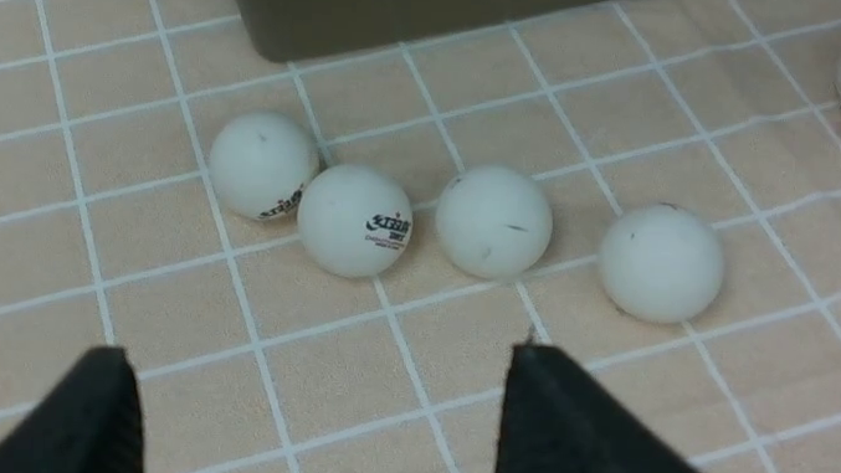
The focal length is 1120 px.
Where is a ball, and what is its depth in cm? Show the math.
Location: (493, 210)
Opposite edges: (468, 170), (520, 273)
Apparent size = √((520 - 468)² + (273 - 170)²) = 115 px
Actual size ≈ 3.9 cm
Depth = focal length · actual size / apparent size = 1120 · 3.9 / 115 = 38.0 cm
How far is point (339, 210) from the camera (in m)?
0.374
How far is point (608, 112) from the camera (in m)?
0.446
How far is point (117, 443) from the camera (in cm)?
10.2
